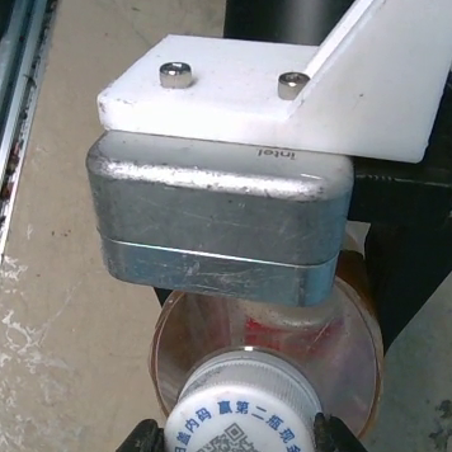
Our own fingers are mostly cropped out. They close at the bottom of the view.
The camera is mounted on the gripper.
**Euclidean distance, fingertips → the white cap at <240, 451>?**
The fingertips are 0.3 centimetres from the white cap at <240, 451>.

